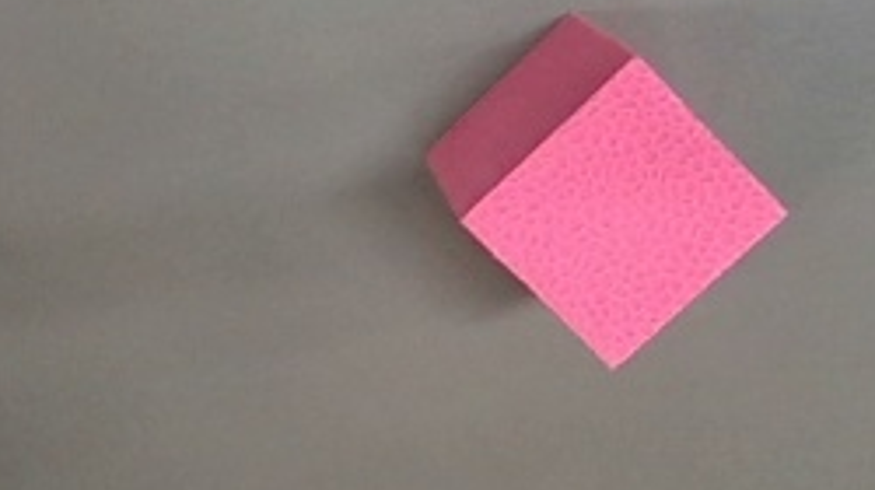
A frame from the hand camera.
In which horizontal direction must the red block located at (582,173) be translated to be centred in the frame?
left
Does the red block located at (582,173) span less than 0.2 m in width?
yep
